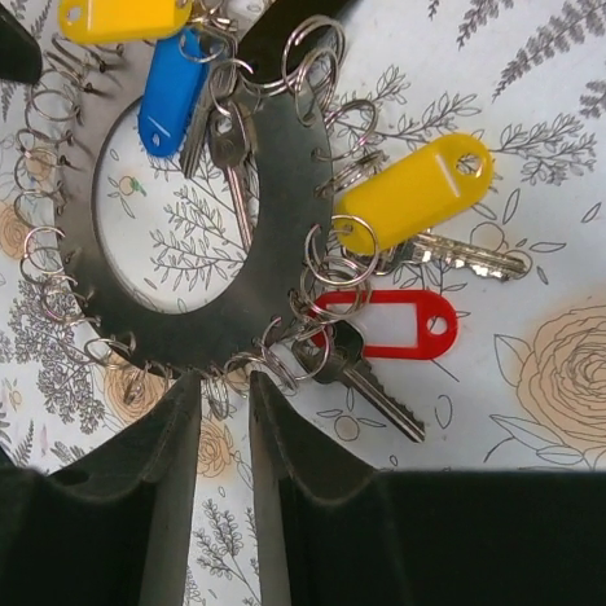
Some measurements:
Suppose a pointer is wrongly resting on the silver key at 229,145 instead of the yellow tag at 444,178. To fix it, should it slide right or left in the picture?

right

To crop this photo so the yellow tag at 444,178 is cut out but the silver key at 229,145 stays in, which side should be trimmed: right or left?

right

